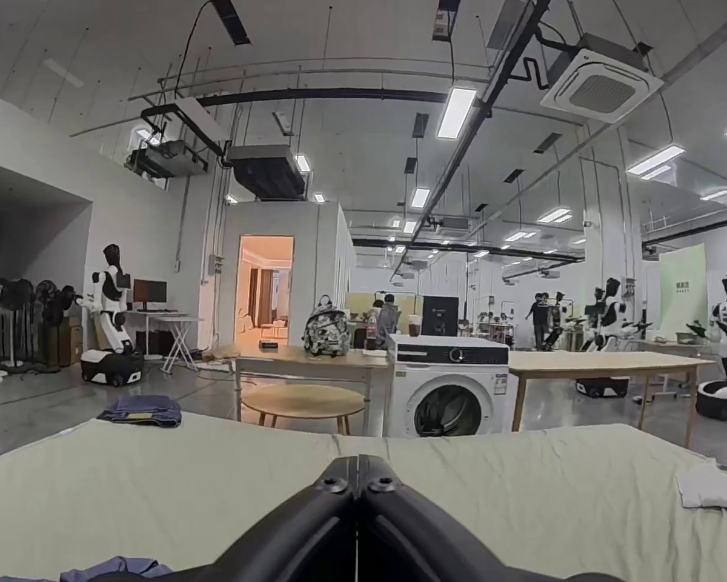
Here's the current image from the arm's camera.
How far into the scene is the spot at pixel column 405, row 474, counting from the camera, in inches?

32.3 inches.

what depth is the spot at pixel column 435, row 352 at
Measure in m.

1.643 meters.

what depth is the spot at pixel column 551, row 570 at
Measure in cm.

40.6 centimeters.

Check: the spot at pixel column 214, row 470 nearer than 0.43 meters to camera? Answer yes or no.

No.

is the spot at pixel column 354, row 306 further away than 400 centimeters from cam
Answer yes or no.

Yes.

